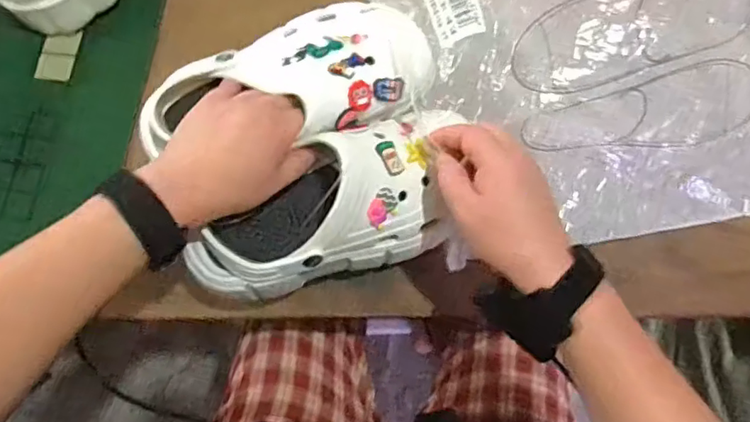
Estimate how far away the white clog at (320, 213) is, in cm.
44.0
